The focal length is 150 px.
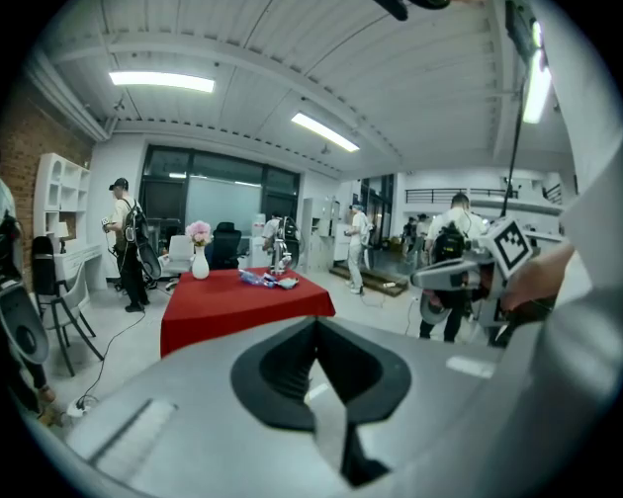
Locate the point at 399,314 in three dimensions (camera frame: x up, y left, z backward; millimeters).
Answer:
(-969, -1269, -1896)

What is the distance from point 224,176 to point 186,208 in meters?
1.080

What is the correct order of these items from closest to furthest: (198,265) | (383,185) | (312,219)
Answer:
(198,265) < (312,219) < (383,185)

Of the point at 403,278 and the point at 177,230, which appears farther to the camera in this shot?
the point at 403,278

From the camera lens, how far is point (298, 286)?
2.952 ft

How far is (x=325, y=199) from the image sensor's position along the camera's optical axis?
12.139ft

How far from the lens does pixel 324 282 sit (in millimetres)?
3109

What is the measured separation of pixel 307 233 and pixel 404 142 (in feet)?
9.457

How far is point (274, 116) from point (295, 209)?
7.707 ft

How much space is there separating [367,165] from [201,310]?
4418 millimetres

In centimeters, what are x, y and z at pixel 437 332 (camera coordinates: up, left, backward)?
(-101.7, -150.0, -133.4)

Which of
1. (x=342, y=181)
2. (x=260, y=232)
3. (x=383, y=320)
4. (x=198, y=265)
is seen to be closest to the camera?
(x=198, y=265)

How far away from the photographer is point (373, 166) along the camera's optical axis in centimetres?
343.6

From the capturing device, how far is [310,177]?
383.3 cm

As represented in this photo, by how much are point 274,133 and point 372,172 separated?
2.597 metres

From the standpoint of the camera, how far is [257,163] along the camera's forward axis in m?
3.208

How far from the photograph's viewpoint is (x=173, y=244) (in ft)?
6.751

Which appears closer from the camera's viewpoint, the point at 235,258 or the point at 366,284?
the point at 235,258

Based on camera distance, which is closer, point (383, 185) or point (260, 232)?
point (260, 232)

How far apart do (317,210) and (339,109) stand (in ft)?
7.419

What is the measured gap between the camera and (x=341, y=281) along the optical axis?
3252 mm

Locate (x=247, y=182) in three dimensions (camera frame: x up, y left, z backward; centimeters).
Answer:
(155.6, 149.7, -314.7)

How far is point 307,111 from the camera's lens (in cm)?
177.6
